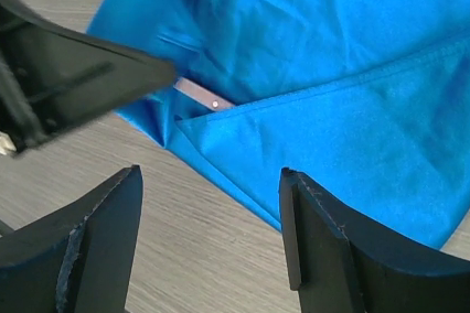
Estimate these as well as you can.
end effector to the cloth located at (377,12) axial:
14.3 centimeters.
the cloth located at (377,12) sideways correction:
9.9 centimeters right.
